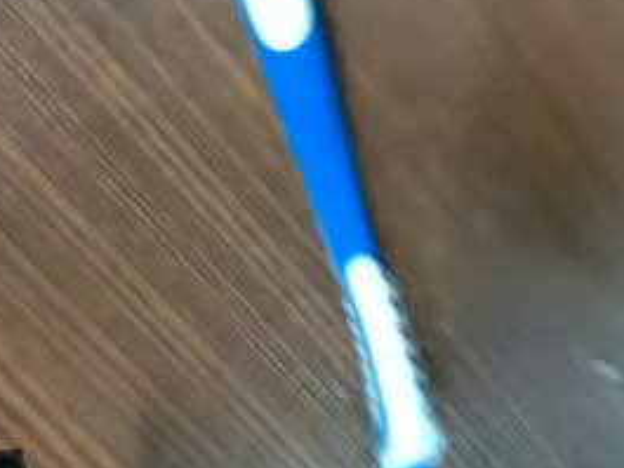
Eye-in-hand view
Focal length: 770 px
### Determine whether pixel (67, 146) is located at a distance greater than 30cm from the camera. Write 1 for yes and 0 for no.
0

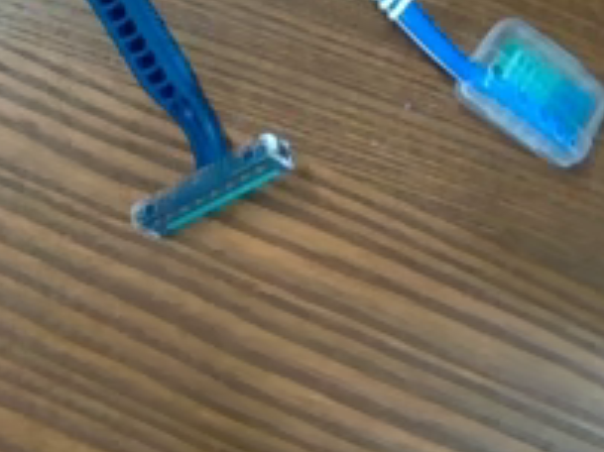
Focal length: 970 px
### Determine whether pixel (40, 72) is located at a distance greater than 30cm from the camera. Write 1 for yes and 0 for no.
0

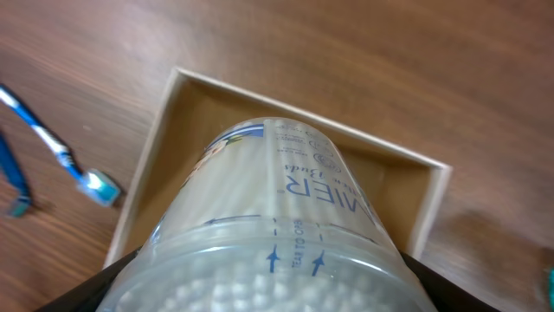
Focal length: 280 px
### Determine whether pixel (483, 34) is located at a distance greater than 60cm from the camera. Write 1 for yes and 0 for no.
0

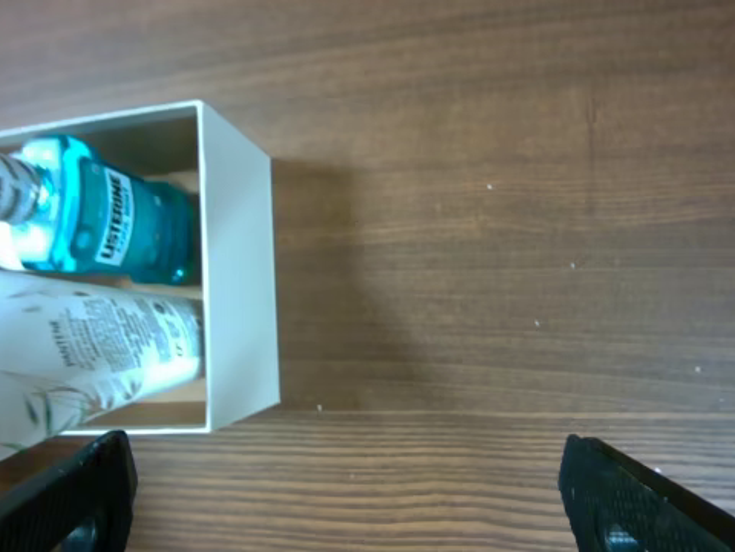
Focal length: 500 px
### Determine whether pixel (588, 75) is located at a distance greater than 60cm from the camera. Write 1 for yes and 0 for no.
0

